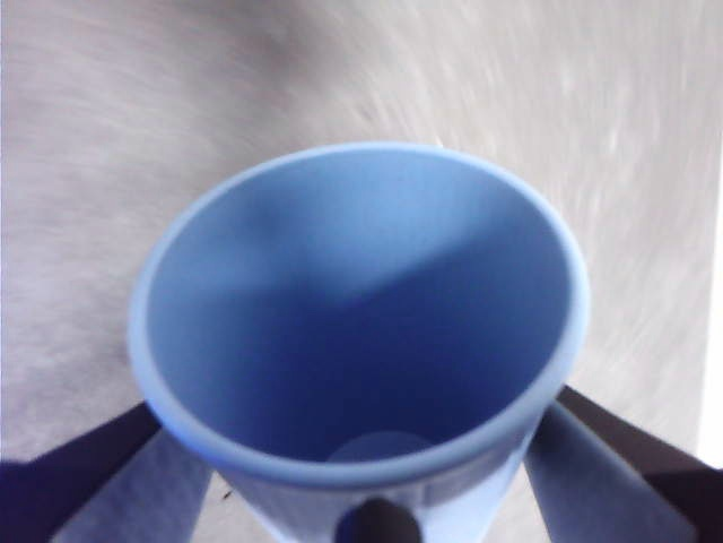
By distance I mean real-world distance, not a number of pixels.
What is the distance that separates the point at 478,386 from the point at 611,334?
39.8 cm

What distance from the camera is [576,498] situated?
9.5 centimetres

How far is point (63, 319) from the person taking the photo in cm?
16.3

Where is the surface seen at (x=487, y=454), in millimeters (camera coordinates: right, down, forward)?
(15, 24, 66)

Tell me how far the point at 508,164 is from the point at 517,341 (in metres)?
0.23

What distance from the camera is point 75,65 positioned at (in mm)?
153

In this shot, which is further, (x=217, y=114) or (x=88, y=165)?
(x=217, y=114)

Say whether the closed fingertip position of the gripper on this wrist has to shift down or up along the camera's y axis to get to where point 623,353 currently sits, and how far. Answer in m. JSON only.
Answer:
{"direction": "down", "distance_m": 0.056}

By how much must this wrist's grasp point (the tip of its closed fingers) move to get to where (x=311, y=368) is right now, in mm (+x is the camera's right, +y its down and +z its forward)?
(-16, 1, 7)

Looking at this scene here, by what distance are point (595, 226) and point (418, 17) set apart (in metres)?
0.25

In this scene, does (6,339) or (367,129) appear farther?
(367,129)

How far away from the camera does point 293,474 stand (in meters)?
0.06

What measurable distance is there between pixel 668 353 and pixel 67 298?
0.63 metres

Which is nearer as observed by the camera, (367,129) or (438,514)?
(438,514)

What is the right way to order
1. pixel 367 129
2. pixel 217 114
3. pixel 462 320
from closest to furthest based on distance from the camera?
pixel 462 320 < pixel 217 114 < pixel 367 129

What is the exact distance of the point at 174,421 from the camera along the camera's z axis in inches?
2.71

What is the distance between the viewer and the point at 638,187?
45.8cm

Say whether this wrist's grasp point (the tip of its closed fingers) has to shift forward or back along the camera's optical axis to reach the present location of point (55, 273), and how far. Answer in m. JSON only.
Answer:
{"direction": "forward", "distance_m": 0.025}

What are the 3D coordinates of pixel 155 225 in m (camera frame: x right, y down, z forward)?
(-0.075, -0.015, 0.177)

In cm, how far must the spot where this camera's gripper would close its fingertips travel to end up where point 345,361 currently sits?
1.4

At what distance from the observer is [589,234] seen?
1.346 feet

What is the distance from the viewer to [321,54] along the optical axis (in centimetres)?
21.0

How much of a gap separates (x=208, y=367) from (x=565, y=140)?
327 millimetres

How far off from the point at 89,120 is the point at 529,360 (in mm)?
146

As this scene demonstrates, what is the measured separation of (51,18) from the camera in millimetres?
147

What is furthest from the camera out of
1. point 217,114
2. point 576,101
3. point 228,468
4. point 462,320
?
point 576,101

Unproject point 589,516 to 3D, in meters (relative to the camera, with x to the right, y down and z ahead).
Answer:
(0.039, 0.044, 0.091)
